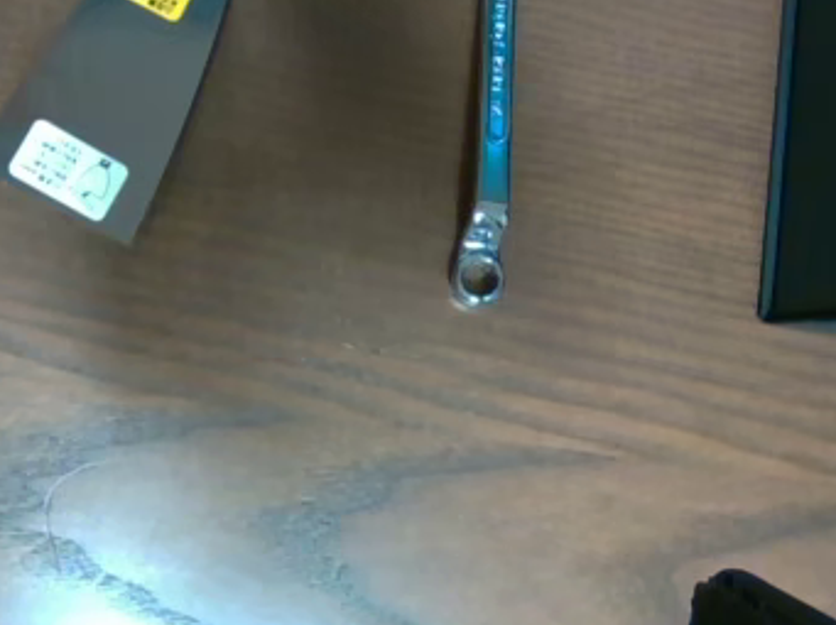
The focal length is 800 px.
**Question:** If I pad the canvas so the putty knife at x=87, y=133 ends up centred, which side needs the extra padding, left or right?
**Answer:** Left.

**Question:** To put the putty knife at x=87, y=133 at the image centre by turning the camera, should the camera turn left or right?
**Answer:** Left.

